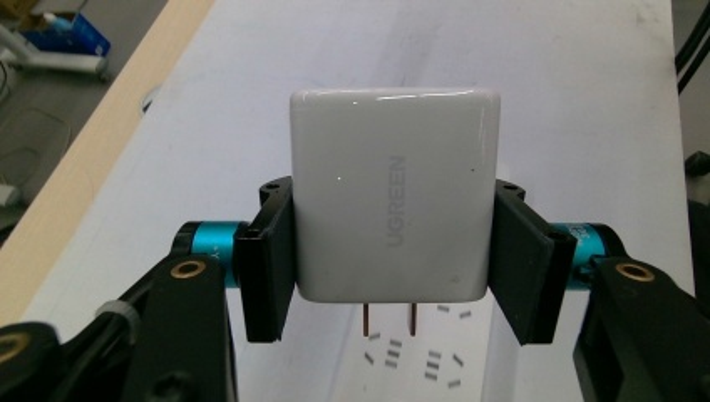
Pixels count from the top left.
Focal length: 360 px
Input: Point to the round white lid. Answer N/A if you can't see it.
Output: N/A
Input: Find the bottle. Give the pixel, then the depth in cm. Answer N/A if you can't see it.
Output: N/A
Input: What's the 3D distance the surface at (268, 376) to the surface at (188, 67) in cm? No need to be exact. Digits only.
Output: 34
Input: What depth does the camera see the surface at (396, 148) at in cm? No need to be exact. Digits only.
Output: 7
